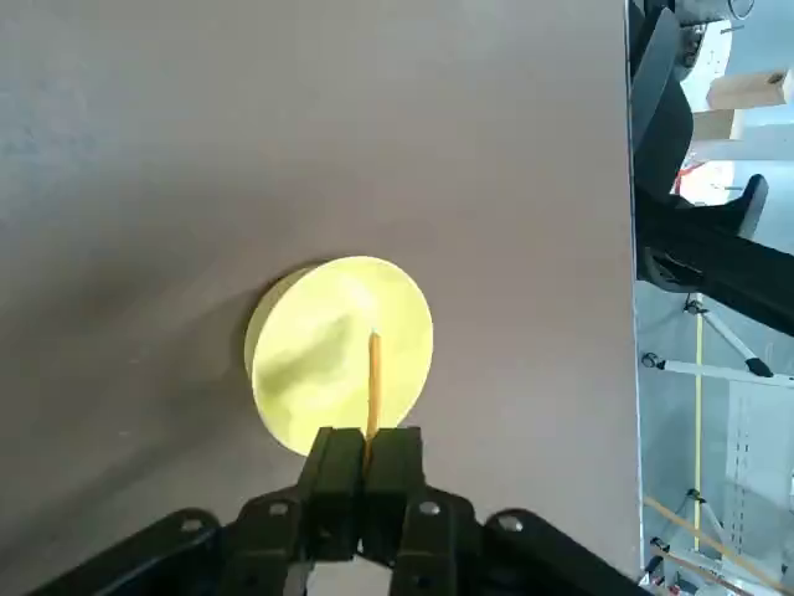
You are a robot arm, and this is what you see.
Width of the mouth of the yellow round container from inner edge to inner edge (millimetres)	109 millimetres
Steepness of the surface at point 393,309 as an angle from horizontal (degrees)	70 deg
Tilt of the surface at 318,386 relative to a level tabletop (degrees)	12 deg
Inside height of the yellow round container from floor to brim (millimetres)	42 millimetres
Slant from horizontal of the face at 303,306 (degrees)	15 deg
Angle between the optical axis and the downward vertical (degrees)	39 deg
